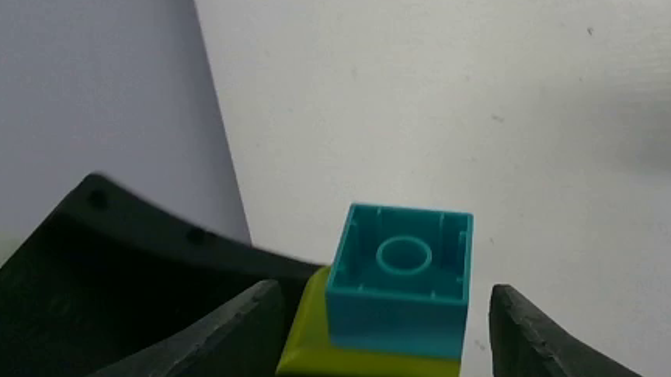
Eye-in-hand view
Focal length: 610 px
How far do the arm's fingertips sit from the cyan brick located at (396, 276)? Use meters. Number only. 0.011
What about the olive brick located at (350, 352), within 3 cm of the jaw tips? yes
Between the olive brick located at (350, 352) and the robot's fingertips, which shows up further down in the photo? the olive brick located at (350, 352)
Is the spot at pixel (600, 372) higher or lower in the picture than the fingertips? lower
